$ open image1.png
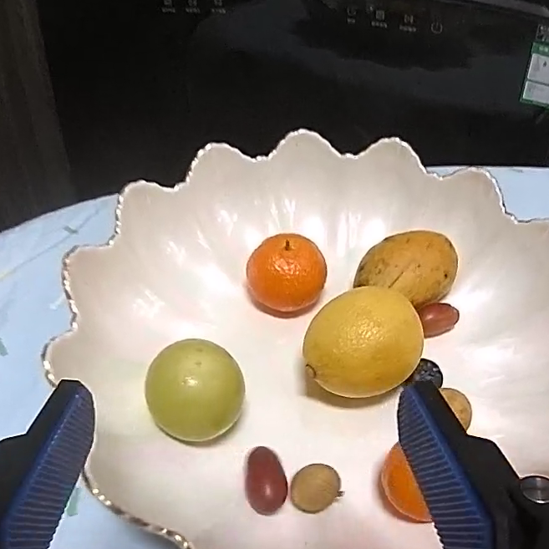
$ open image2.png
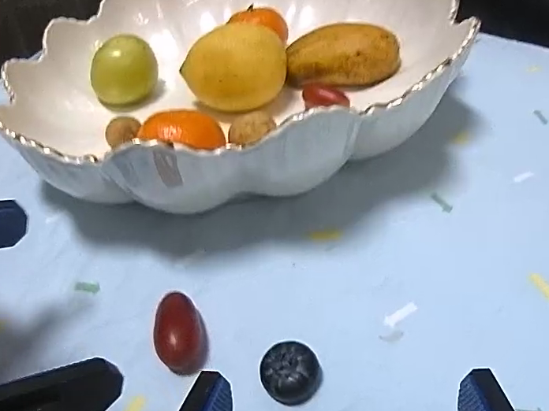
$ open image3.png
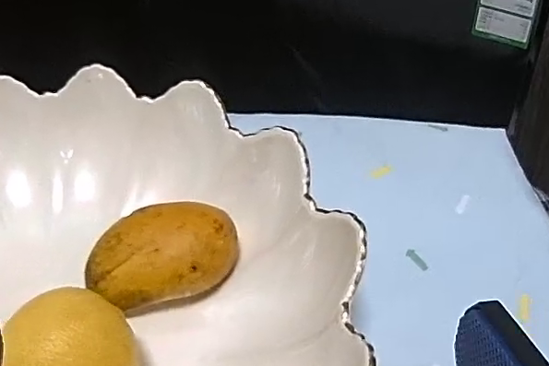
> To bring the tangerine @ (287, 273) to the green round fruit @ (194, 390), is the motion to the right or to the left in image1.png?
left
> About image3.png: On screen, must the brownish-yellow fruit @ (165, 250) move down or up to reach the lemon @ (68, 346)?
down
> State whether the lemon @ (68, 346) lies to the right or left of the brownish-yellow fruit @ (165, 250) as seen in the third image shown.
left
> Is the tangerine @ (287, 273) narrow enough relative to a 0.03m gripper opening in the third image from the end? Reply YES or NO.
NO.
